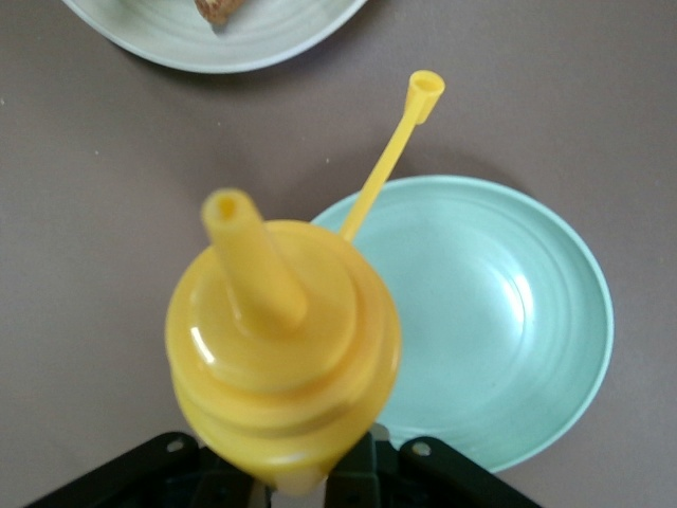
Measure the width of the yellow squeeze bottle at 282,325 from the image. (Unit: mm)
51 millimeters
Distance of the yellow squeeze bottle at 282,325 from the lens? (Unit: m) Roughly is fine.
0.08 meters
